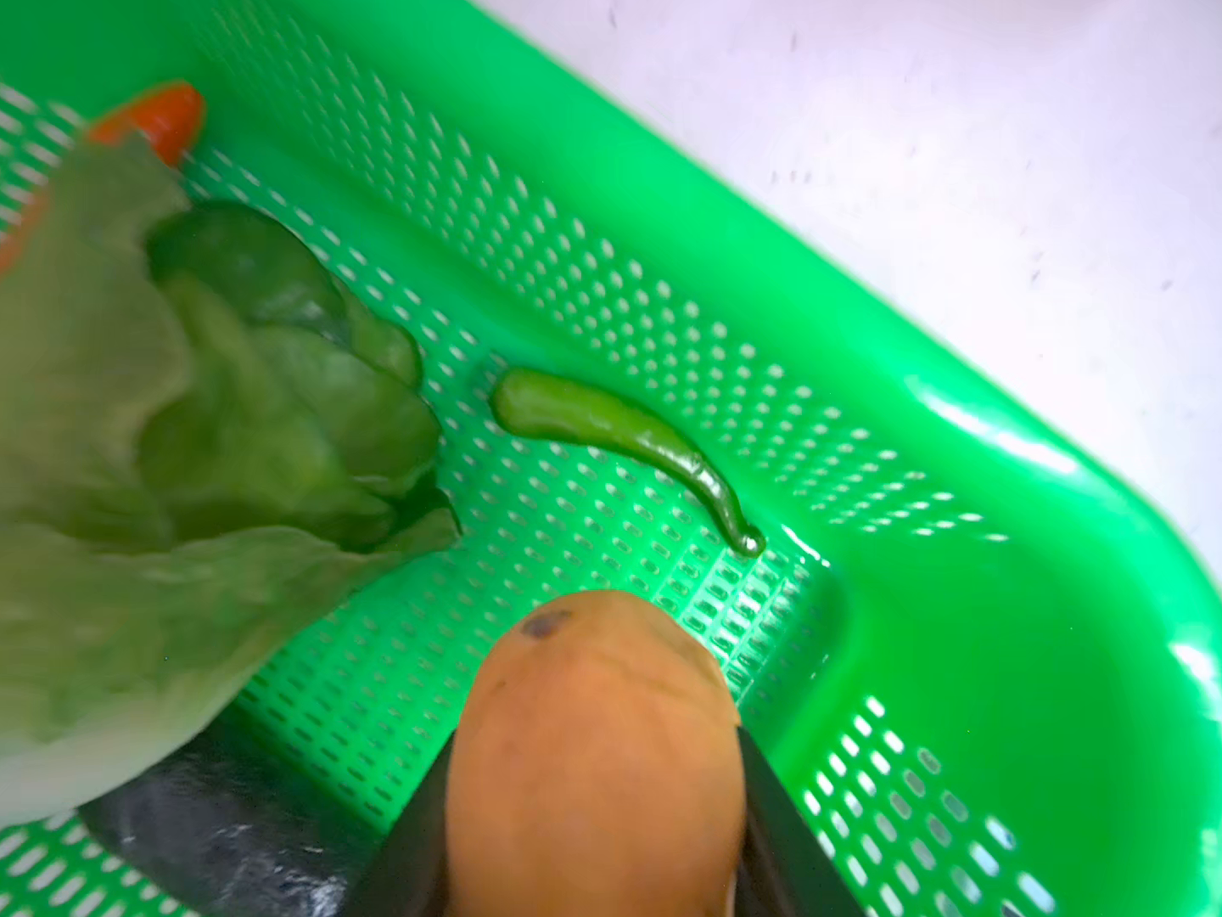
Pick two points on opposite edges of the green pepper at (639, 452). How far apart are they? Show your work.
True size: about 8.8 cm
Endpoints: (501, 379), (740, 506)
Apparent size = sqrt((740 - 501)^2 + (506 - 379)^2) = 271 px
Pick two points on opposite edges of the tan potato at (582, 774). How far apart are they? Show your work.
True size: about 3.8 cm
Endpoints: (449, 774), (742, 774)
Apparent size = 742 - 449 = 293 px
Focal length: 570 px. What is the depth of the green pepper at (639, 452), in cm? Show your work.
Depth = focal length * true size / apparent size = 570 * 8.8 / 271 = 18.5 cm
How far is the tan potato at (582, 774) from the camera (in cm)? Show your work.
Depth = focal length * true size / apparent size = 570 * 3.8 / 293 = 7.4 cm
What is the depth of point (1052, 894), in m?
0.122
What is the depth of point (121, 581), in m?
0.107
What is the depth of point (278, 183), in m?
0.198
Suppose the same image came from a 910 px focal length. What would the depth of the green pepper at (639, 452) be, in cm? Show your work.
Depth = focal length * true size / apparent size = 910 * 8.8 / 271 = 29.5 cm
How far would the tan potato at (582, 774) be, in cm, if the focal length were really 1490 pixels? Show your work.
Depth = focal length * true size / apparent size = 1490 * 3.8 / 293 = 19.3 cm
